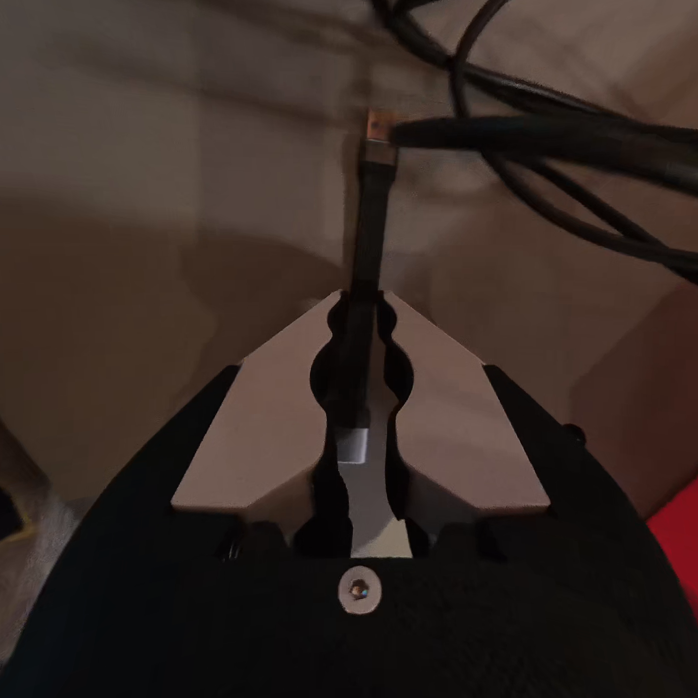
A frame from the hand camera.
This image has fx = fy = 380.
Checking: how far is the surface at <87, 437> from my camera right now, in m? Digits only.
0.16
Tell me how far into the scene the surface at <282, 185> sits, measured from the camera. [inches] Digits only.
6
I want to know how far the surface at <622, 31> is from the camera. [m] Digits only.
0.15
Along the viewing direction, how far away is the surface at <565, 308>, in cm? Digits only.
16
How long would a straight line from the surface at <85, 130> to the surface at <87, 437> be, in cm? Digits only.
12
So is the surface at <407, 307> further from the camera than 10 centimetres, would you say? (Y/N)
Y
